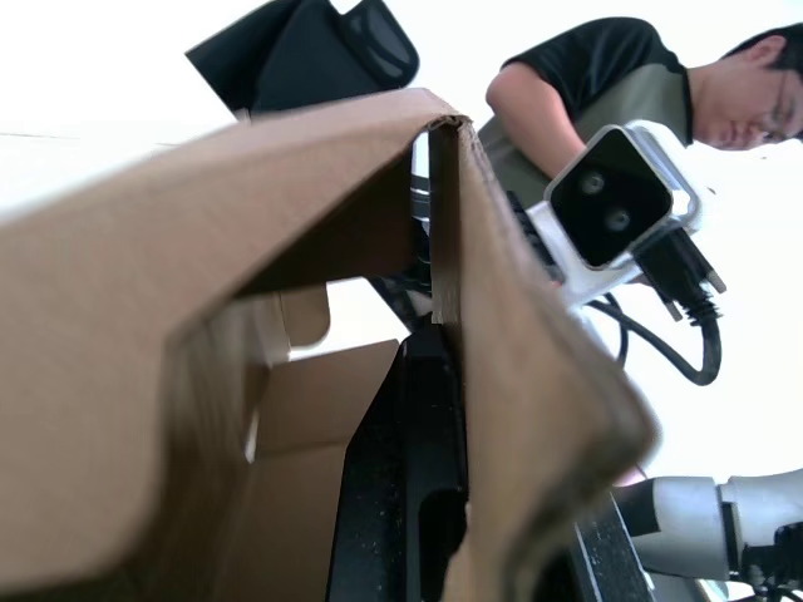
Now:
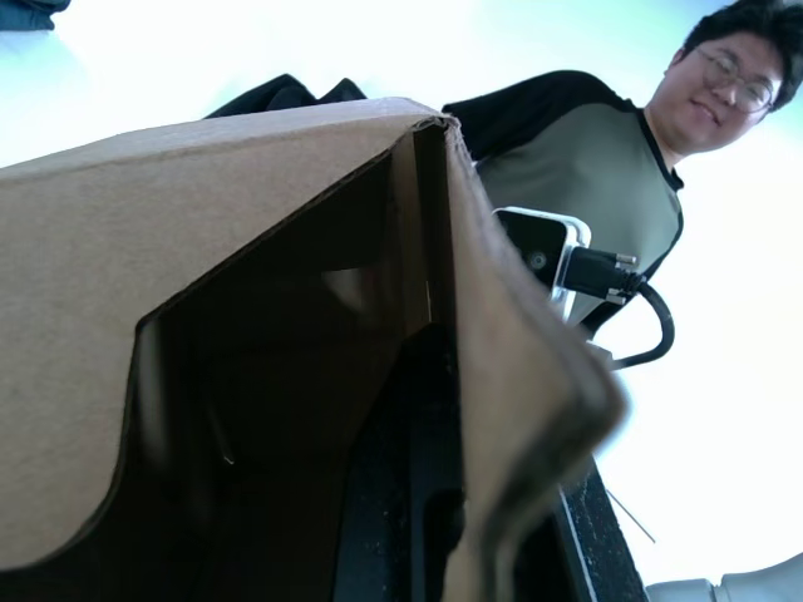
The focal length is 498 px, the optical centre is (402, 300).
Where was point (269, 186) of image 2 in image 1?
moved
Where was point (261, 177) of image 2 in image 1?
moved
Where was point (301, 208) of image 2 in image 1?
on the gripper
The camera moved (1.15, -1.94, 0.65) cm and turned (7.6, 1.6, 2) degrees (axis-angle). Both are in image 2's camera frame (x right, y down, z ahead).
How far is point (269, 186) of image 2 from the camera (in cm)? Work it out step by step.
In image 1: it moved, so can't triangulate
Estimated depth ≈ 6.2 cm
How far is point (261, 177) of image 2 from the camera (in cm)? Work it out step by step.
In image 1: it moved, so can't triangulate
Estimated depth ≈ 6.3 cm
